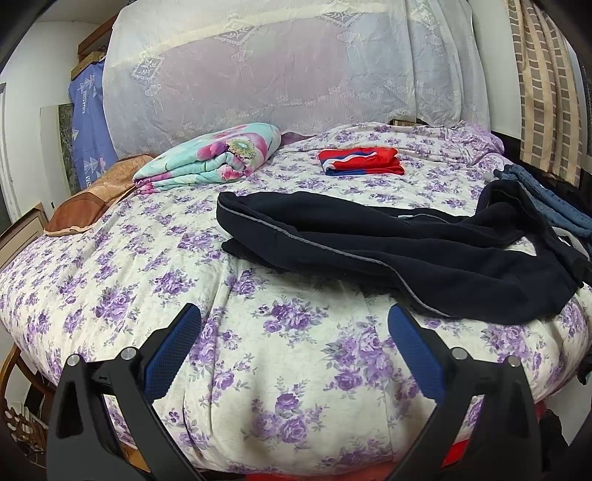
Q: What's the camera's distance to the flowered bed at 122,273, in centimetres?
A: Approximately 26.2 cm.
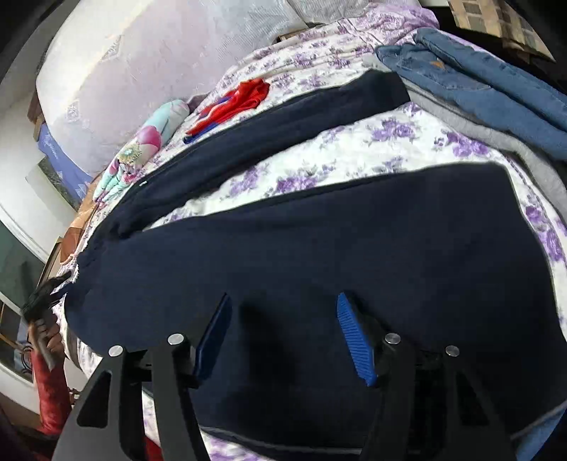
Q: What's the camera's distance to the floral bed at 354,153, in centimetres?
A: Approximately 17.2 cm.
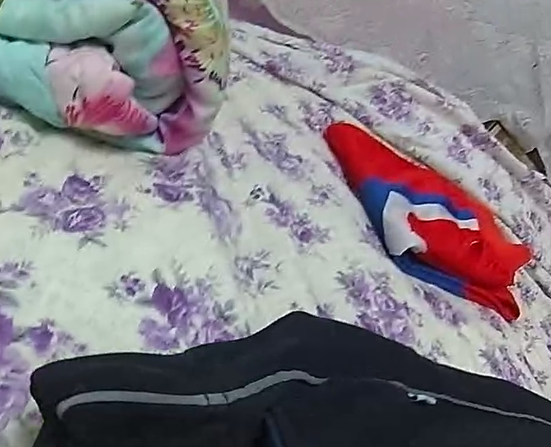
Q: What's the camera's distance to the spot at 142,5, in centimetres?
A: Approximately 23.1 cm.
